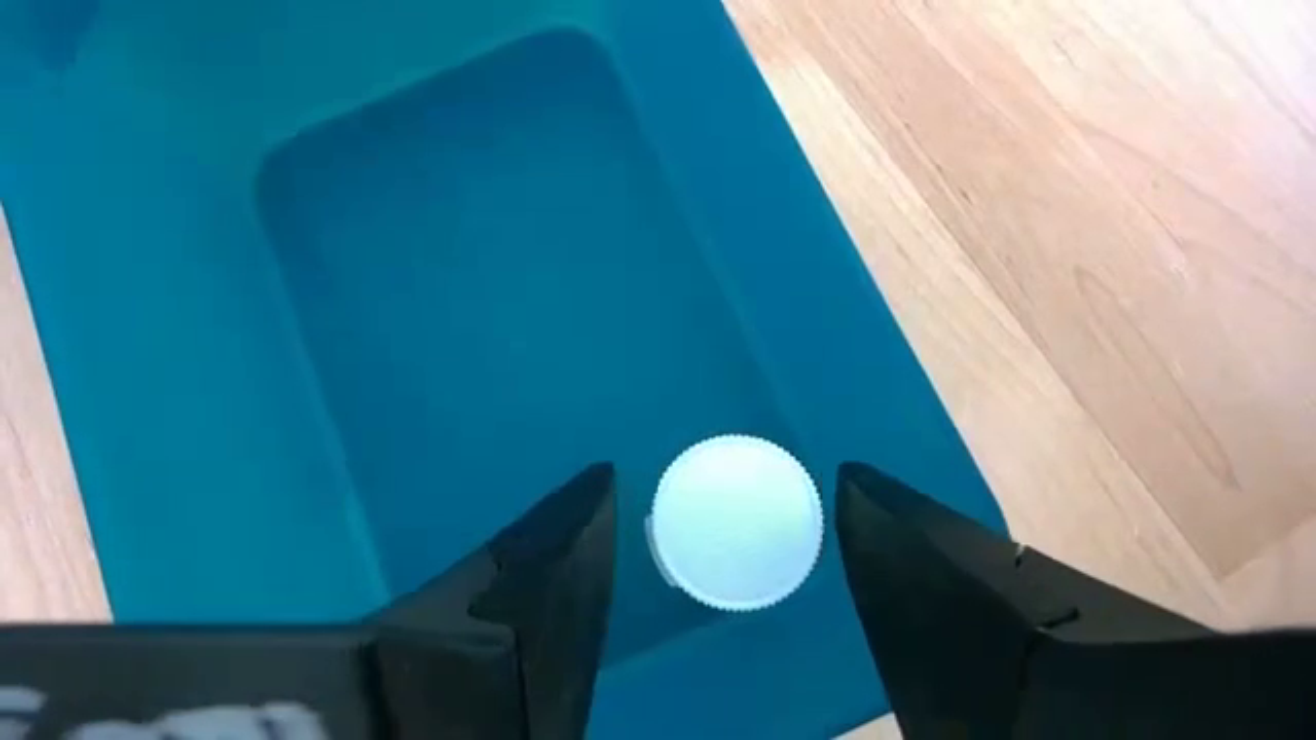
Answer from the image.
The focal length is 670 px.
the white-capped bottle aperture needed (centimeters): 2.6
